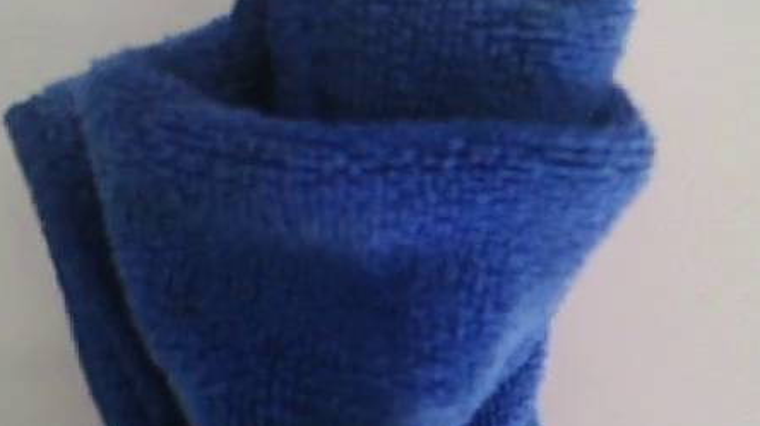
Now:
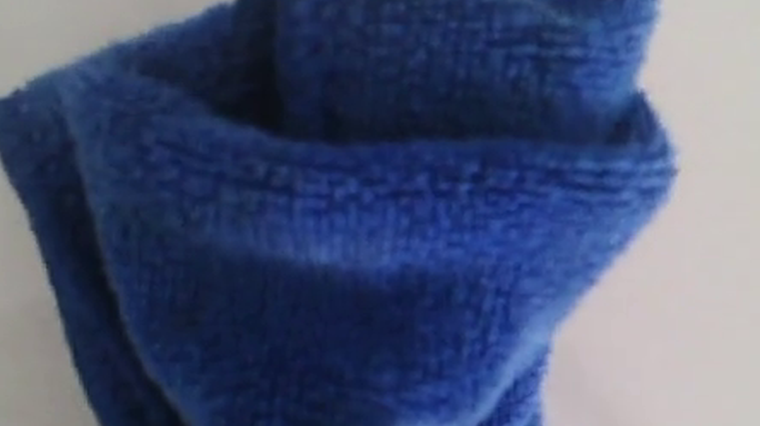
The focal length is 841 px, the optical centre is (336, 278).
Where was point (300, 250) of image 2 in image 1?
moved
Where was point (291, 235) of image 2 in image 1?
moved
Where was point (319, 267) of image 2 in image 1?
moved
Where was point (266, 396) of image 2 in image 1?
moved
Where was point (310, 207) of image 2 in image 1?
moved
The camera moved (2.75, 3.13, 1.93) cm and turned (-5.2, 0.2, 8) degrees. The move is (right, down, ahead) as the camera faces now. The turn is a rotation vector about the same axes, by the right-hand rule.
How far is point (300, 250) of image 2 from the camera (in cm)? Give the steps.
Same point in image 1: it moved, so can't triangulate
Depth ≈ 7.9 cm
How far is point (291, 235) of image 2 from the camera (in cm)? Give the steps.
Same point in image 1: it moved, so can't triangulate
Depth ≈ 7.8 cm
